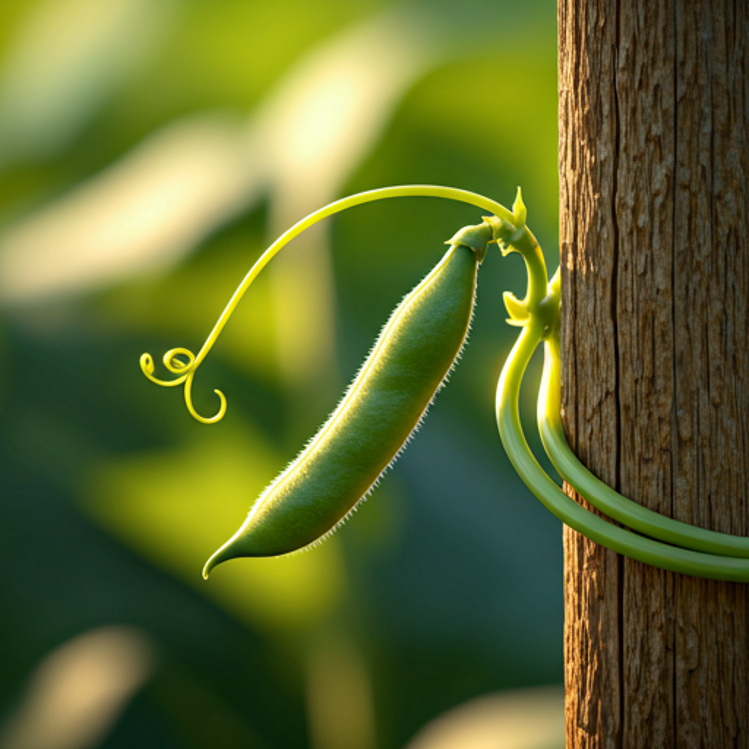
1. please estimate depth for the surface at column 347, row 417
176 millimeters
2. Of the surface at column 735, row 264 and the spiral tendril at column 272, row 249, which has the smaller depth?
the surface at column 735, row 264
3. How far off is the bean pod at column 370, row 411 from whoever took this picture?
174 millimeters
